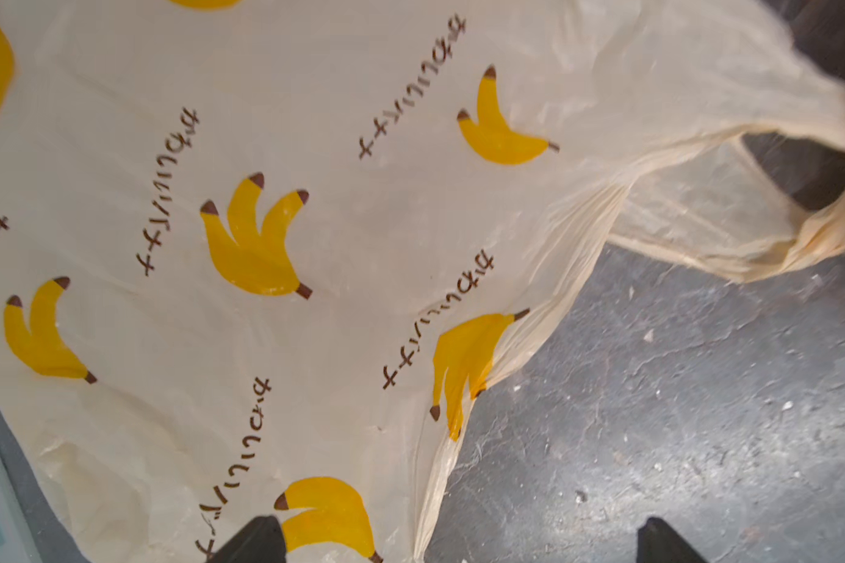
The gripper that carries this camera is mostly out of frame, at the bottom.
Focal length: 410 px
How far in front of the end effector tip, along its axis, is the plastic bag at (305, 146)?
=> ~0.153 metres
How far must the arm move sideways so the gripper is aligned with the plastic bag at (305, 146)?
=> 0.070 metres left
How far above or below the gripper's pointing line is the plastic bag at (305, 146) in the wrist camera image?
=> 0.065 metres up
